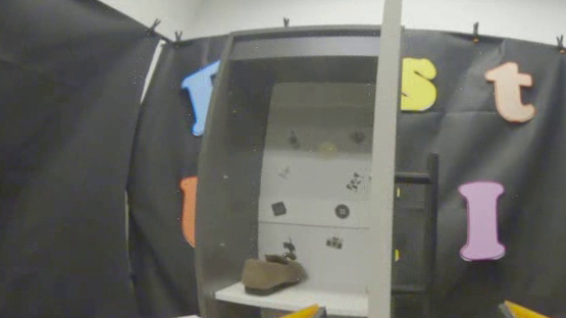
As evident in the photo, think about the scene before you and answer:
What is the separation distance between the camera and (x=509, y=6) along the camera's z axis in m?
0.82

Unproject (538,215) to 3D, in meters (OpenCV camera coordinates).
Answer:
(0.607, 0.152, 0.621)

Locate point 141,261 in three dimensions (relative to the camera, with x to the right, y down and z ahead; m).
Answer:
(-0.439, 0.310, 0.876)

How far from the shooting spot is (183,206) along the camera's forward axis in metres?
0.90

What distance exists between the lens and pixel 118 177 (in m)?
0.94

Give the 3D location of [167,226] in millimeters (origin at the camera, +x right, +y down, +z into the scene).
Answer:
(-333, 198, 881)

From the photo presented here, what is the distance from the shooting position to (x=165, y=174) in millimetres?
929

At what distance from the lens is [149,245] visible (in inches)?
34.32

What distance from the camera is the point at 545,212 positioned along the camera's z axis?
617mm

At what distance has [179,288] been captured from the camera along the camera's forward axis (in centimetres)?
82.5

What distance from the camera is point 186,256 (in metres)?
0.85

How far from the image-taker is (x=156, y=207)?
0.90m
